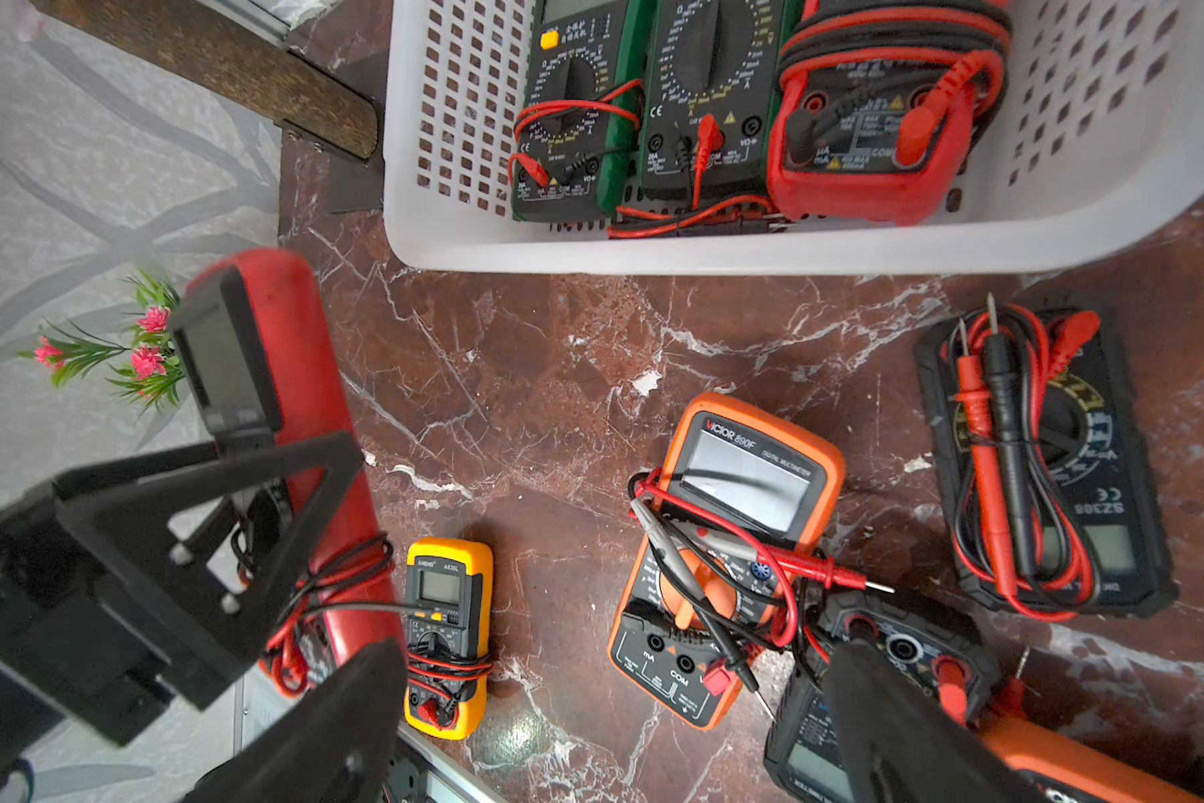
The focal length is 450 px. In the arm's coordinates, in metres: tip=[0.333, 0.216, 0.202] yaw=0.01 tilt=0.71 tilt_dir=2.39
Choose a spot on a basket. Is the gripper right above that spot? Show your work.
Basket: pixel (1123, 124)
Going straight down, the gripper lands at: (773, 518)
Error right in the image ≈ 0.107 m
Error up in the image ≈ 0.130 m
Image right, in the arm's axes = (cos(yaw), sin(yaw)) = (cos(0.01), sin(0.01)) = (1.000, 0.010)
Image up, in the arm's axes = (-sin(yaw), cos(yaw)) = (-0.010, 1.000)
Move = error right * image right + error up * image up = 0.107 * (1.000, 0.010) + 0.130 * (-0.010, 1.000) = (0.106, 0.131) m
Goal = tip + move = (0.333, 0.216) + (0.106, 0.131) = (0.439, 0.347) m
Distance to move = sqrt(0.106^2 + 0.131^2) = 0.169 m
Lined up (within 0.02 m)? 0.169 >= 0.02, so no
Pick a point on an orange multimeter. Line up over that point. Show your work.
Orange multimeter: pixel (748, 466)
Going straight down, the gripper lands at: (773, 518)
Error right in the image ≈ -0.011 m
Error up in the image ≈ 0.024 m
Image right, in the arm's axes = (cos(yaw), sin(yaw)) = (cos(0.01), sin(0.01)) = (1.000, 0.010)
Image up, in the arm's axes = (-sin(yaw), cos(yaw)) = (-0.010, 1.000)
Move = error right * image right + error up * image up = -0.011 * (1.000, 0.010) + 0.024 * (-0.010, 1.000) = (-0.011, 0.024) m
Goal = tip + move = (0.333, 0.216) + (-0.011, 0.024) = (0.322, 0.240) m
Distance to move = sqrt((-0.011)^2 + 0.024^2) = 0.026 m
Lined up already (within 0.02 m)? 0.026 >= 0.02, so no
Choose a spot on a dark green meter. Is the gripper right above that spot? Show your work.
Dark green meter: pixel (588, 51)
Going straight down, the gripper lands at: (773, 518)
Error right in the image ≈ -0.112 m
Error up in the image ≈ 0.257 m
Image right, in the arm's axes = (cos(yaw), sin(yaw)) = (cos(0.01), sin(0.01)) = (1.000, 0.010)
Image up, in the arm's axes = (-sin(yaw), cos(yaw)) = (-0.010, 1.000)
Move = error right * image right + error up * image up = -0.112 * (1.000, 0.010) + 0.257 * (-0.010, 1.000) = (-0.115, 0.256) m
Goal = tip + move = (0.333, 0.216) + (-0.115, 0.256) = (0.218, 0.472) m
Distance to move = sqrt((-0.115)^2 + 0.256^2) = 0.281 m
Lined up (within 0.02 m)? 0.281 >= 0.02, so no
